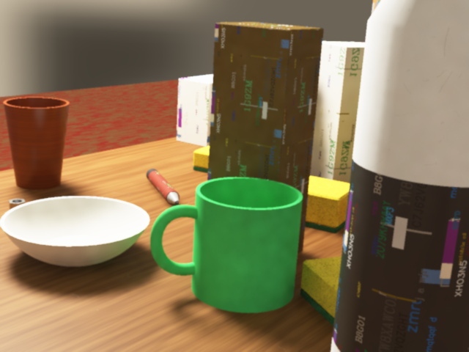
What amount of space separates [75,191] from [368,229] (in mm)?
507

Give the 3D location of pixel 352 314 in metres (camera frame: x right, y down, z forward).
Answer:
(0.068, 0.080, 0.383)

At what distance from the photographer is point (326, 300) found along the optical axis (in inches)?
20.38

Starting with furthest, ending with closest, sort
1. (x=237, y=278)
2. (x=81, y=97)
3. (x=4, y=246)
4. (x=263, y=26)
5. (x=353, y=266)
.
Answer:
(x=81, y=97), (x=4, y=246), (x=263, y=26), (x=237, y=278), (x=353, y=266)

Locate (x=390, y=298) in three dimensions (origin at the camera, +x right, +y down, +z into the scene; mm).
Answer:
(85, 67, 363)

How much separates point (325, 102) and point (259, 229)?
0.344 meters

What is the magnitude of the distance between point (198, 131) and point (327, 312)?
57.9 centimetres

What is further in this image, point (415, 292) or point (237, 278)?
point (237, 278)

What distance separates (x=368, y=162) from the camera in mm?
360

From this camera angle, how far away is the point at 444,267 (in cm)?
35.1

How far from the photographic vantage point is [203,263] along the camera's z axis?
530 mm

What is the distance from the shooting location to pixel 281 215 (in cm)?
50.9

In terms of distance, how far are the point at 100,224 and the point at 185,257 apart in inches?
3.82

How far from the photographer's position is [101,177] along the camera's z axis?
2.822ft

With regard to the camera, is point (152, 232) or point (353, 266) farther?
point (152, 232)

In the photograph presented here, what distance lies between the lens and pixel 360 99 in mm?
372

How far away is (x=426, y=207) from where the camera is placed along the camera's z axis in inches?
13.51

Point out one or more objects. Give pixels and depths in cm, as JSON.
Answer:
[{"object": "marker", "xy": [163, 187], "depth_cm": 78.6}, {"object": "mug", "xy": [238, 243], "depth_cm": 50.9}]
